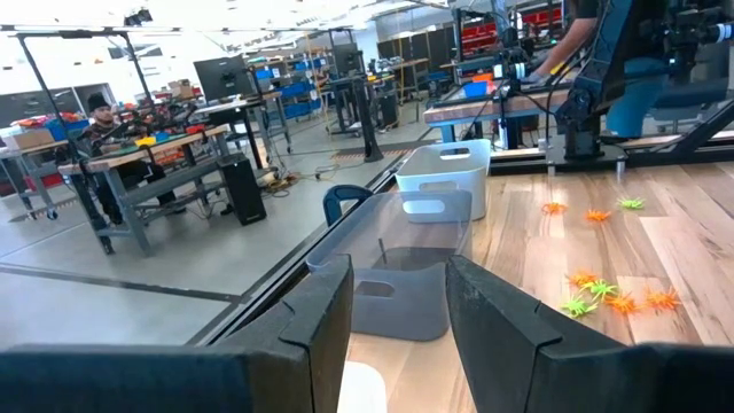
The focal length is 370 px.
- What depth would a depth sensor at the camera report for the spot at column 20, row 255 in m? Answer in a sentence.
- That's 3.82m.
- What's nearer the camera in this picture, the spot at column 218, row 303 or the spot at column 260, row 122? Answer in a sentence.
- The spot at column 218, row 303 is closer to the camera.
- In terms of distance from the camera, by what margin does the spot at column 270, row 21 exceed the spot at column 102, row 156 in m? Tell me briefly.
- Something like 1.83m.
